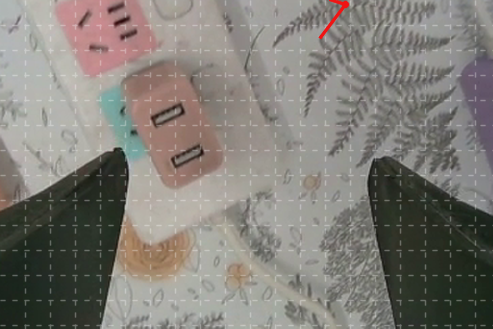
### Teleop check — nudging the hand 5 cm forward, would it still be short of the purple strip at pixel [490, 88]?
yes

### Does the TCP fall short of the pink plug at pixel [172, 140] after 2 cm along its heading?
yes

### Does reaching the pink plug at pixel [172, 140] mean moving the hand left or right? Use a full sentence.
With the gripper as reference, the pink plug at pixel [172, 140] sits to the left.

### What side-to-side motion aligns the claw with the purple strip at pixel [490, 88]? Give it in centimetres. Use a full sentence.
For the fingers to line up with the purple strip at pixel [490, 88], the hand should shift 13.5 cm right.

